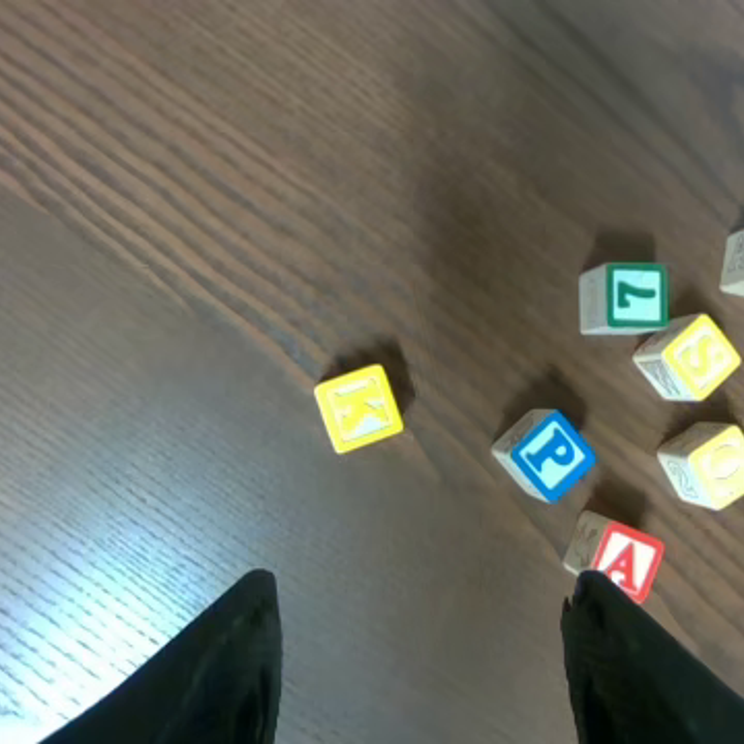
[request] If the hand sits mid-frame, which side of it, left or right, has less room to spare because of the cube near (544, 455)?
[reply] Right.
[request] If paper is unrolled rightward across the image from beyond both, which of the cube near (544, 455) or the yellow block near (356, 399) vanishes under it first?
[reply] The yellow block.
